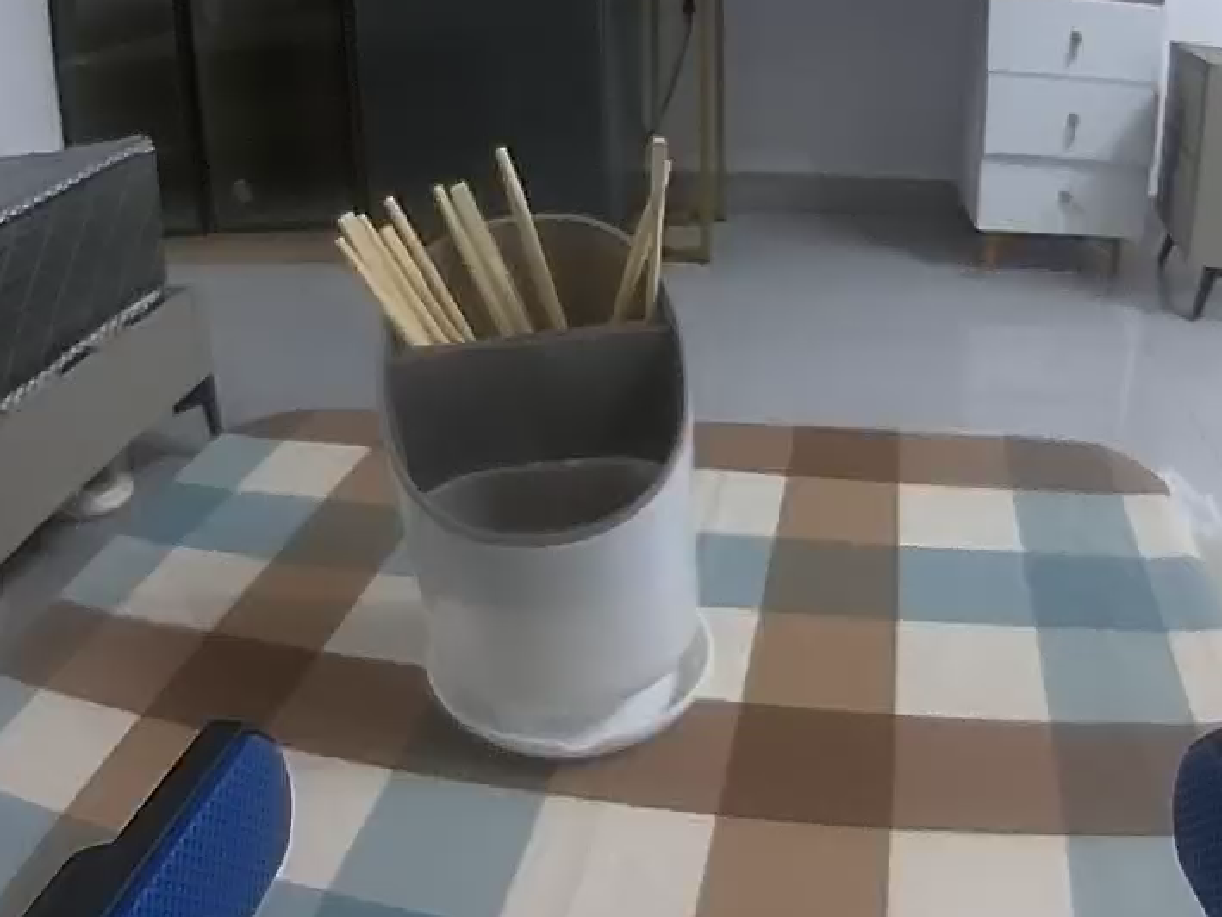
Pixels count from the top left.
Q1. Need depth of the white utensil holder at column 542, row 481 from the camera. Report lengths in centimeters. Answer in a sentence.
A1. The white utensil holder at column 542, row 481 appears at a camera distance of 36.0 centimetres.

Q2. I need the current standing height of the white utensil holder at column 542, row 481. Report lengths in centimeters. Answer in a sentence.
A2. The white utensil holder at column 542, row 481 rises 14.0 centimetres from the work surface.

